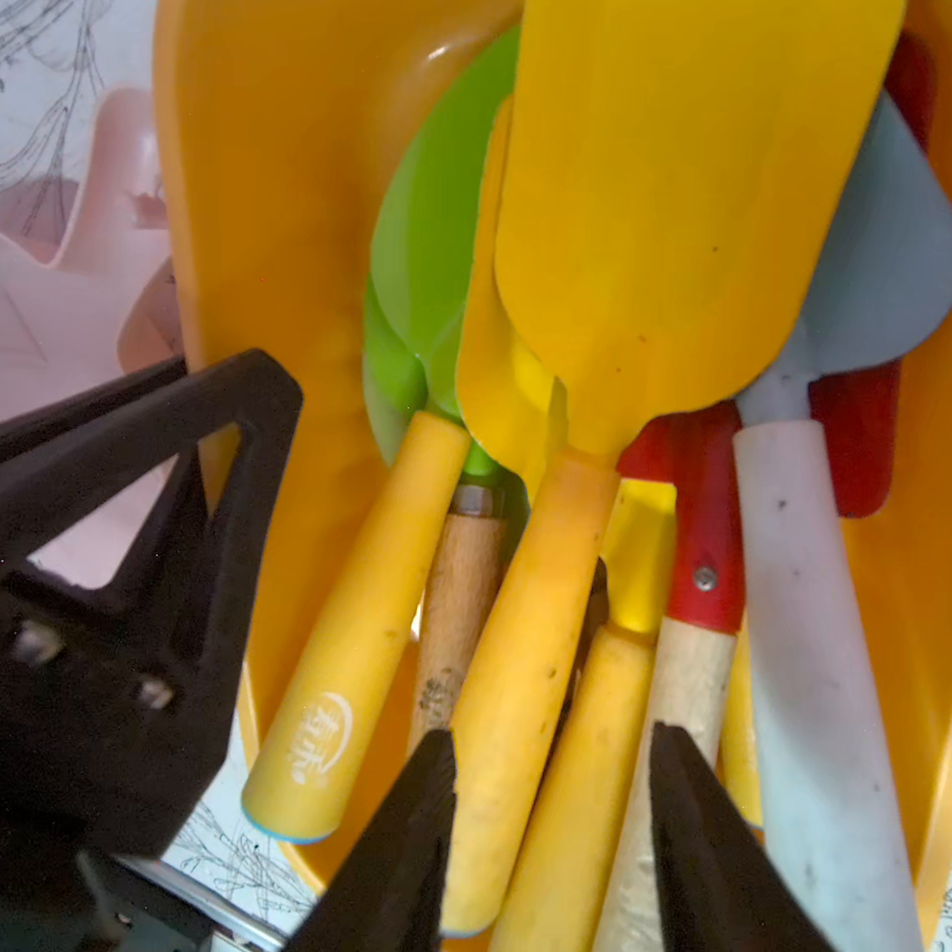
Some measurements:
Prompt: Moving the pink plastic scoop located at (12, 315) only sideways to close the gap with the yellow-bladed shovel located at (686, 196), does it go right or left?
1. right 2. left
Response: 1

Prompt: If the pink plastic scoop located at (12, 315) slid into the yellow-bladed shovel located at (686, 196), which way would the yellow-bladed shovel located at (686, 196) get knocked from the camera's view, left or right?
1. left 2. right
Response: 2

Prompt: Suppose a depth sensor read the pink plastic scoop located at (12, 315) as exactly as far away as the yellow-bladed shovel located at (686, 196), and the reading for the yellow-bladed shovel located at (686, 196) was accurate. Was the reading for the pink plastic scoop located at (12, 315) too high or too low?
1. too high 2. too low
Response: 2

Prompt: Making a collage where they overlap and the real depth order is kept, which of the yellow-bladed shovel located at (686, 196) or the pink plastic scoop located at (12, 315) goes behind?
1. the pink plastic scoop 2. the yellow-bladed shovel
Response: 1

